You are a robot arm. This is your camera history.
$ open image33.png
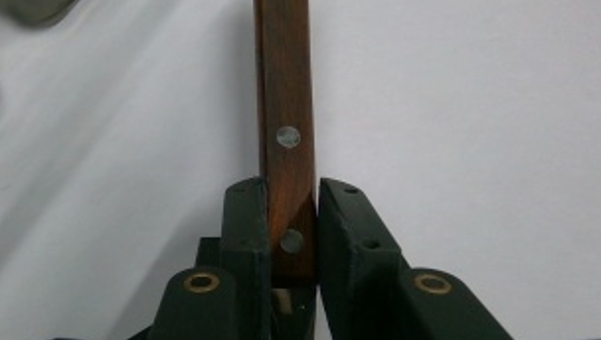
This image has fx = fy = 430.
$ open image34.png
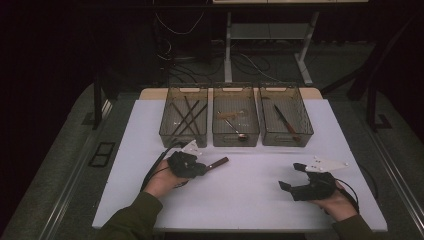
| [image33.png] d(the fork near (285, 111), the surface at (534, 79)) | 4.1 in. |
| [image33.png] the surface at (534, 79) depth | 6.1 in. |
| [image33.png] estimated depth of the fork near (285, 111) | 3.8 in. |
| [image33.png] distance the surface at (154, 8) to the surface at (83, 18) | 0.9 in. |
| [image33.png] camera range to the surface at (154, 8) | 5.6 in. |
